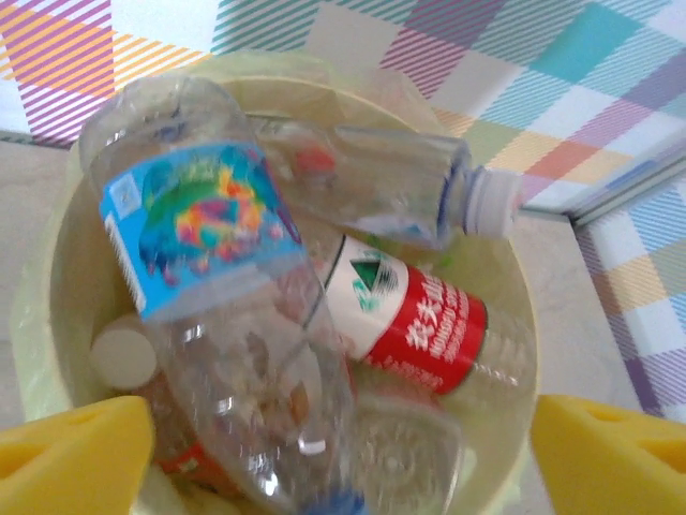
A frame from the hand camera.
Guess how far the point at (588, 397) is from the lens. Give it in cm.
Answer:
66.5 centimeters.
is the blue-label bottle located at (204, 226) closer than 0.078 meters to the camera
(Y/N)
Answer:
N.
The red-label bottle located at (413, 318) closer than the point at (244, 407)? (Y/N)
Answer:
N.
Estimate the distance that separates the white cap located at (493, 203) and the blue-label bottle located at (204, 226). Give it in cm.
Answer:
12.4 centimeters.
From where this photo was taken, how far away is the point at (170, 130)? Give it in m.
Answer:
0.154 meters.
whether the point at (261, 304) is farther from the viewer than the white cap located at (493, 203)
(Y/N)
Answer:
N.
